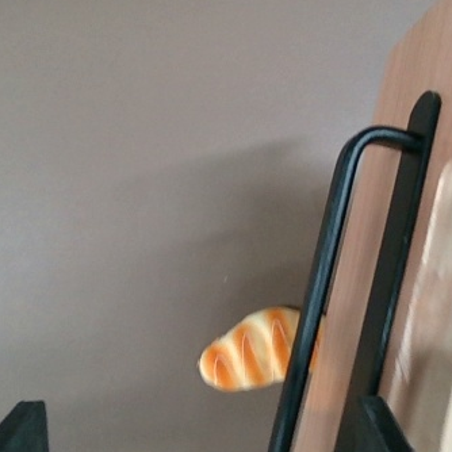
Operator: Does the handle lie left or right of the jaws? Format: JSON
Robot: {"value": "right"}
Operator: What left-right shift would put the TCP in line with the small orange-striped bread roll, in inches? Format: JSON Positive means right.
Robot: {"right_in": 1.1}
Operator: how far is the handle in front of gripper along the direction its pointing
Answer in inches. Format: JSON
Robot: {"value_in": 2.5}
